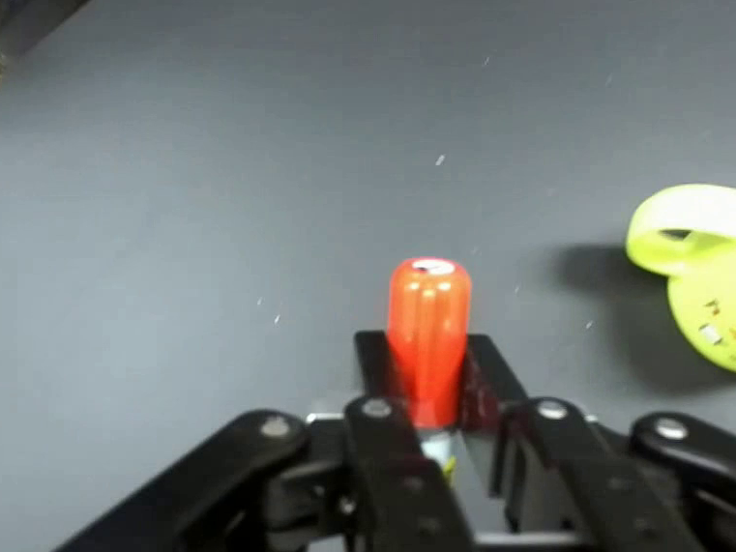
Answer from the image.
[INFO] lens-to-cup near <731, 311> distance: 318 mm.
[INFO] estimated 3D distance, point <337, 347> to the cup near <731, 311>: 177 mm.
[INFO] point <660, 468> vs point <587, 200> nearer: Point <660, 468>.
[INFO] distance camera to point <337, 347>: 362 mm.
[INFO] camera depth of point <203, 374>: 357 mm.
